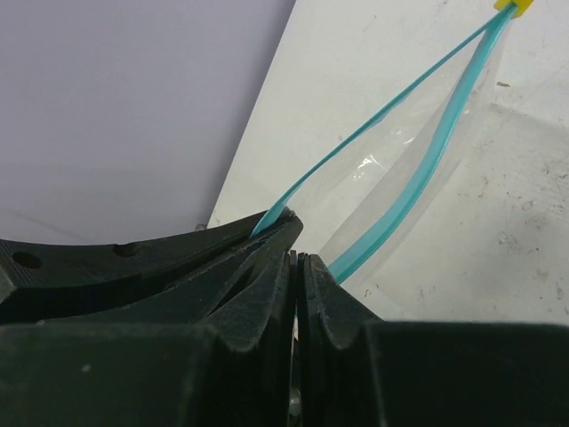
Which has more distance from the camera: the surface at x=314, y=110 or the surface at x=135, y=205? The surface at x=135, y=205
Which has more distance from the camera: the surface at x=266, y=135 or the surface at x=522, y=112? The surface at x=266, y=135
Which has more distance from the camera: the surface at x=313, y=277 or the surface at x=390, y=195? The surface at x=390, y=195
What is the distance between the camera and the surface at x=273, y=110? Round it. 24 in
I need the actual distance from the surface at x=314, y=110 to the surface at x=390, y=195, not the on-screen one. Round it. 8 in
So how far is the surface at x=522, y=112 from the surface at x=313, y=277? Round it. 12 in
